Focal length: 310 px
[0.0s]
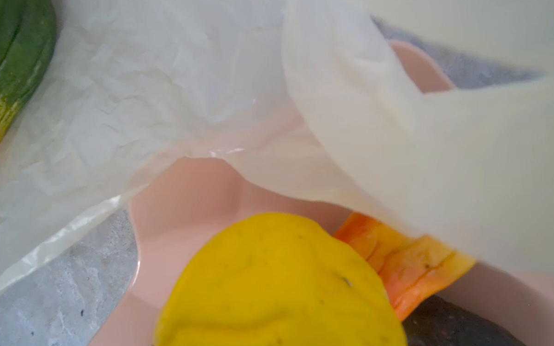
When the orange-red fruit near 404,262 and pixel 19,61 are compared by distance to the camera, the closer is the orange-red fruit near 404,262.
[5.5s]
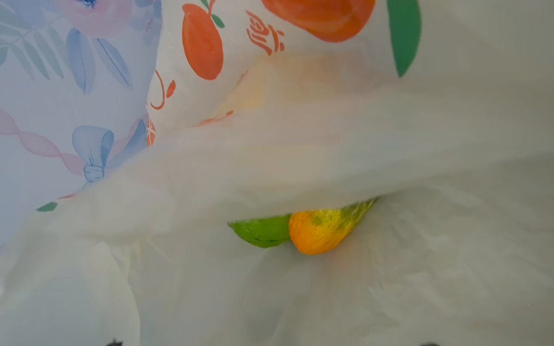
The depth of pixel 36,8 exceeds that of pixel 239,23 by 0.264 metres.
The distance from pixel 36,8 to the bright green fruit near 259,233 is 0.456 metres.
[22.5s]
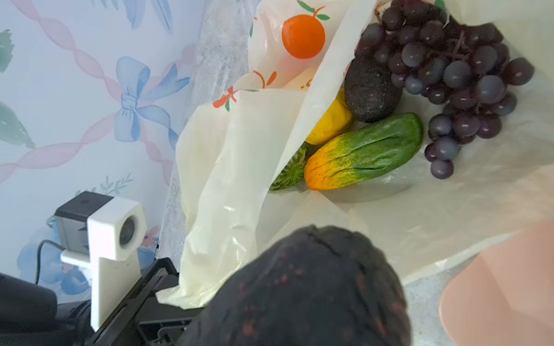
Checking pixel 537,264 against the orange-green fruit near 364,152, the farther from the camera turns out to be the orange-green fruit near 364,152.
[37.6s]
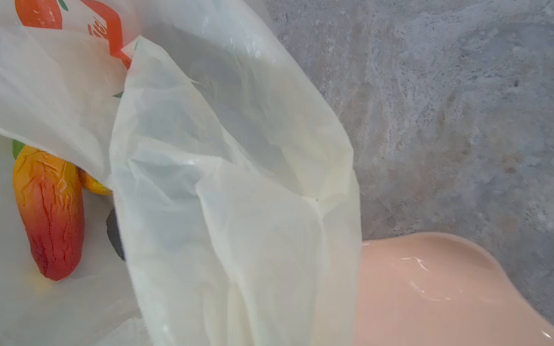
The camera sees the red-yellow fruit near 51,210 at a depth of 0.242 metres.
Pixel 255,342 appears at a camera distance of 0.080 metres.
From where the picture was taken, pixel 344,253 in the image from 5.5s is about 0.235 metres away.
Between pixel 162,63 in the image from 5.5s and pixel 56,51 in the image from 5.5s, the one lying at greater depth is pixel 56,51 in the image from 5.5s.
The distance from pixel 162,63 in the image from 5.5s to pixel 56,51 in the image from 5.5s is 0.329 metres.
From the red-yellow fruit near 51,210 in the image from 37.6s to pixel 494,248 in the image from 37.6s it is 0.319 metres.
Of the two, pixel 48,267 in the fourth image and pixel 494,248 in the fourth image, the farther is pixel 48,267 in the fourth image.
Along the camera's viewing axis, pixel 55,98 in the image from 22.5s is 0.487 metres out.
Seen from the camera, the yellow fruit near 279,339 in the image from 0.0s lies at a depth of 0.060 metres.
